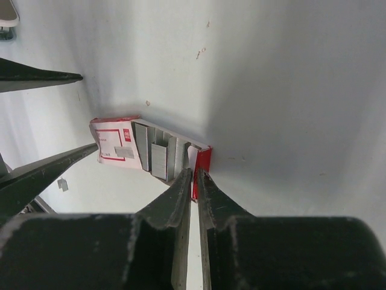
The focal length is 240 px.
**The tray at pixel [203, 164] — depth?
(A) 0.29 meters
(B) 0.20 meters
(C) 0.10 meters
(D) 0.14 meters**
D

